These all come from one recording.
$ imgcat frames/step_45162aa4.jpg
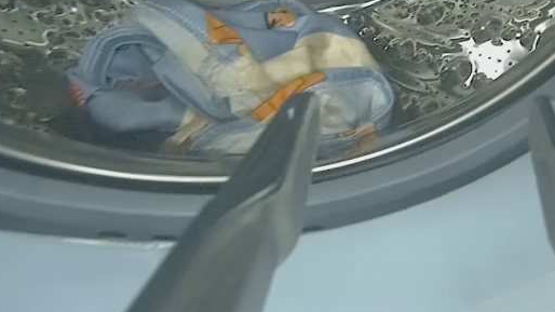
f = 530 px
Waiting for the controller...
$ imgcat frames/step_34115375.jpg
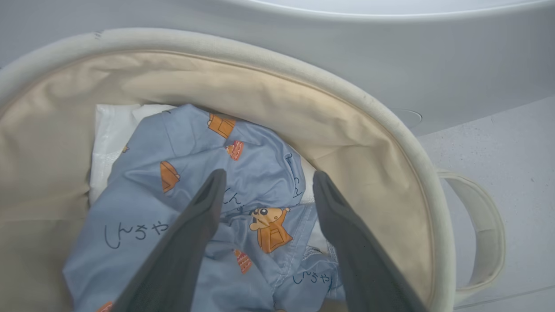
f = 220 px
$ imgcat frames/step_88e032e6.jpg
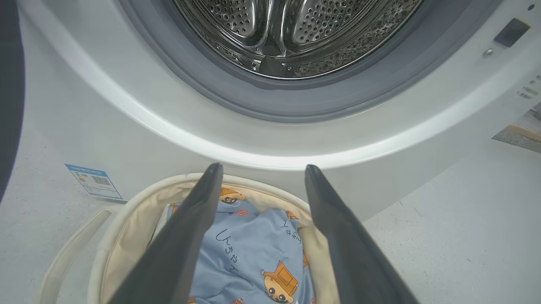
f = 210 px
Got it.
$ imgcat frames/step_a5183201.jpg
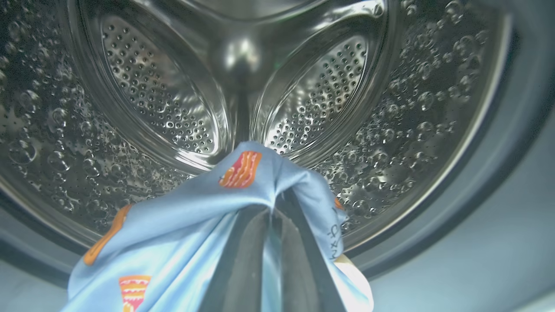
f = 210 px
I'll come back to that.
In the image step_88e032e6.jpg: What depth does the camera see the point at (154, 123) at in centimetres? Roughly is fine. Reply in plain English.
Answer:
In camera coordinates, the point at (154, 123) has a depth of 27 centimeters.
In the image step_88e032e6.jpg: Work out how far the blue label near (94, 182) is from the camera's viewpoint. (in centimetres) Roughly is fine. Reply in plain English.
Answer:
The distance from the camera to the blue label near (94, 182) is 39 centimeters.
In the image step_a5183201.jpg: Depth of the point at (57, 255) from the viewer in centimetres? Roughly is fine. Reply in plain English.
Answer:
Looking through the camera, the point at (57, 255) is about 16 centimeters away.
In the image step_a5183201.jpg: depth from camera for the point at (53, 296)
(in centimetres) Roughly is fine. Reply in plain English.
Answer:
The distance between the lens and the point at (53, 296) is 14 centimeters.
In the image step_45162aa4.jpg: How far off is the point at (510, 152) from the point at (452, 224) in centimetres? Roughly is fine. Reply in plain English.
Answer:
Going straight from the point at (452, 224) to the point at (510, 152) covers 4 centimeters.
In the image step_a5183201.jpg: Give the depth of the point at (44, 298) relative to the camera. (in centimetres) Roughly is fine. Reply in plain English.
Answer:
The point at (44, 298) has a depth from the camera of 14 centimeters.
